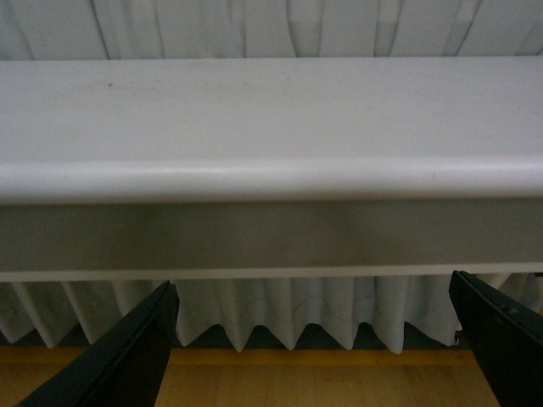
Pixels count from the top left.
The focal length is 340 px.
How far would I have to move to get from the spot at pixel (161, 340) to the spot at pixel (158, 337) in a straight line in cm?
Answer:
0.2 cm
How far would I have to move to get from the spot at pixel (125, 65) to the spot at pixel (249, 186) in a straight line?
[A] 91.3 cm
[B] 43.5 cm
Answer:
[B] 43.5 cm
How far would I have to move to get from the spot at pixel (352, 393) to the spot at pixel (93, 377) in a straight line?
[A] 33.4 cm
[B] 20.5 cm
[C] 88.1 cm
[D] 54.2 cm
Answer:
[C] 88.1 cm
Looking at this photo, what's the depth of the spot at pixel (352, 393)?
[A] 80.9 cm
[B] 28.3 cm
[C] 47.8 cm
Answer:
[A] 80.9 cm
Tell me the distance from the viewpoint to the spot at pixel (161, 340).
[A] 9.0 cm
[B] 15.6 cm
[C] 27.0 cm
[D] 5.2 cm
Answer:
[A] 9.0 cm
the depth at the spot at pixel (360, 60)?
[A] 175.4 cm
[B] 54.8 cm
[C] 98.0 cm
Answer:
[B] 54.8 cm
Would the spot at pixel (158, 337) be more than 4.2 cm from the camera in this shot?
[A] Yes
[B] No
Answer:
[A] Yes
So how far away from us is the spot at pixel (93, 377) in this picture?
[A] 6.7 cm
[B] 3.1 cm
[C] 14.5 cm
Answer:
[A] 6.7 cm
